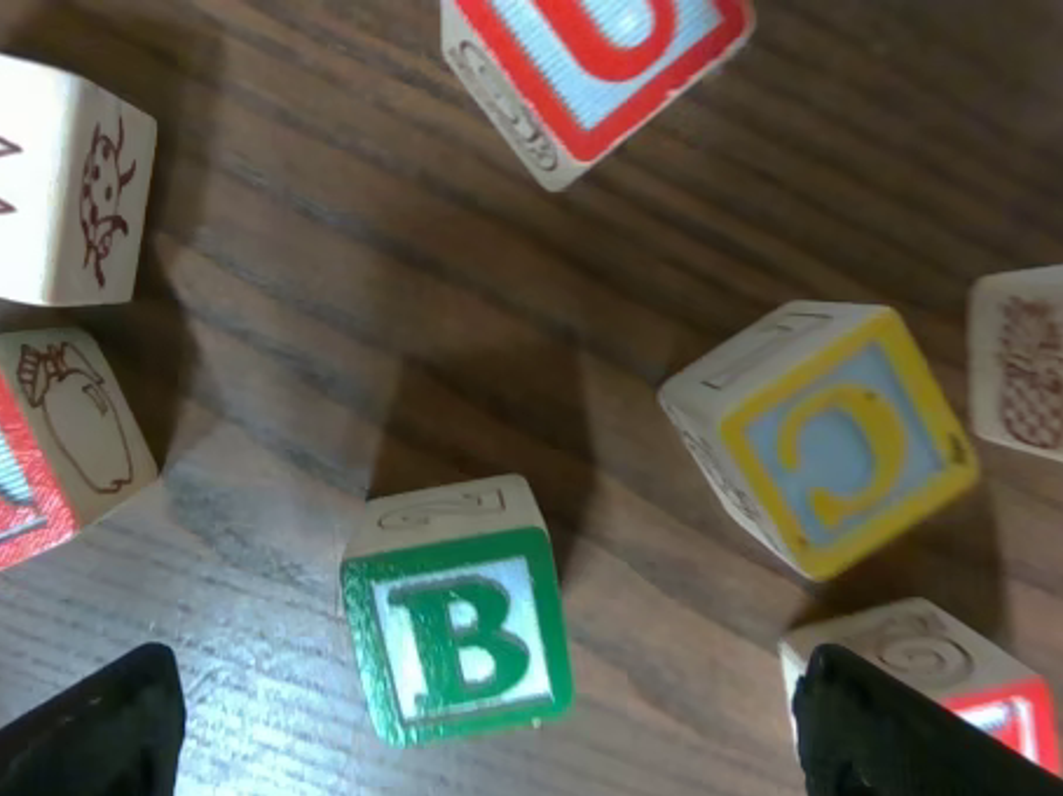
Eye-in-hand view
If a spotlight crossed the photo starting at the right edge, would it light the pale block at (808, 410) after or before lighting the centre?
before
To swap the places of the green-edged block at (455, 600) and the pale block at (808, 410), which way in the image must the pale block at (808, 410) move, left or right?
left
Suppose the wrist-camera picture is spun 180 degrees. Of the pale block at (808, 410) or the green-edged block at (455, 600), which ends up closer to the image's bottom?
the pale block
